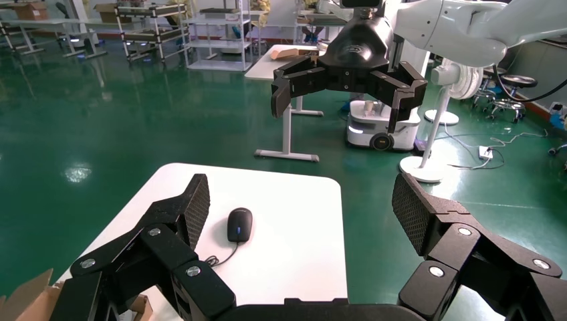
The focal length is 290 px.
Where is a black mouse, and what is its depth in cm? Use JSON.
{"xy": [239, 224], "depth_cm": 67.9}
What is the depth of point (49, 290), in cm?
53.6
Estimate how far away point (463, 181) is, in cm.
225.2
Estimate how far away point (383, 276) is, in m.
1.664
